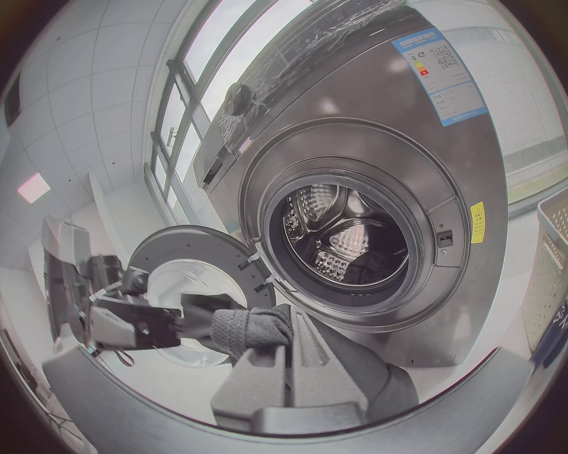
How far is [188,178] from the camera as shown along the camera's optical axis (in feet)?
6.82

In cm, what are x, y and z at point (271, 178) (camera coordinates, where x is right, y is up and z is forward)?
(-2.5, 8.9, 27.6)

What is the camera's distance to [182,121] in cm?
147.6

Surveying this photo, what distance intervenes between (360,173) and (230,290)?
38.9cm

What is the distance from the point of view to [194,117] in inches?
47.90

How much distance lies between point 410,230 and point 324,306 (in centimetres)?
28.1

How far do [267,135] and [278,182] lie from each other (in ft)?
0.28

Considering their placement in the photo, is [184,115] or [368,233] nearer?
[368,233]

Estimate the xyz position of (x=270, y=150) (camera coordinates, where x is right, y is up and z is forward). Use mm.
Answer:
(-24, 129, 240)

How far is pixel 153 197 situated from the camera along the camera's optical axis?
2962mm

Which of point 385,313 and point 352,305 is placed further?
point 352,305

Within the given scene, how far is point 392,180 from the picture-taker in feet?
0.54

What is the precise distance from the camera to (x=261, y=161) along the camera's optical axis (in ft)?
0.87

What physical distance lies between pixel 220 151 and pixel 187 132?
1.95 meters

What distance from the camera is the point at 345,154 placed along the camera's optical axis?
182 millimetres

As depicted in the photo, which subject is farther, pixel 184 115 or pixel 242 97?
pixel 184 115

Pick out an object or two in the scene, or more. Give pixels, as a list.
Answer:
- cloth (253, 329)

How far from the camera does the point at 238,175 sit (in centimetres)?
30.5
